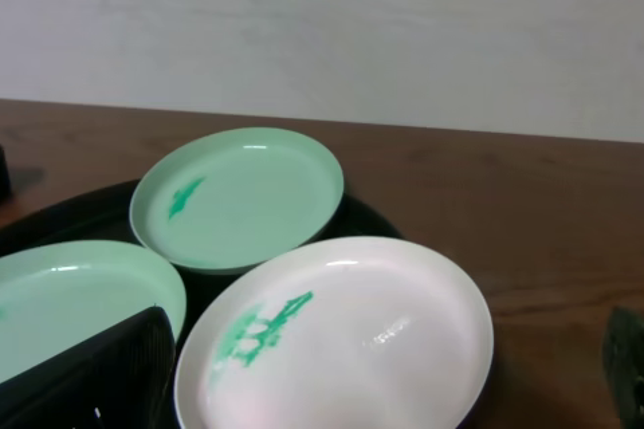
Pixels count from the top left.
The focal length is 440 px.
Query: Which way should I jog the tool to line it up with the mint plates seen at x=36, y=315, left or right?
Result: left
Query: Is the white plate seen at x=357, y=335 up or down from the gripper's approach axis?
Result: down
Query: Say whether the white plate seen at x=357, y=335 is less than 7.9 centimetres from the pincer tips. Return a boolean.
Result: false
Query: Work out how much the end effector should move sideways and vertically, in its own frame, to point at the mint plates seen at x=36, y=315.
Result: 23.8 centimetres to the left, 13.4 centimetres down
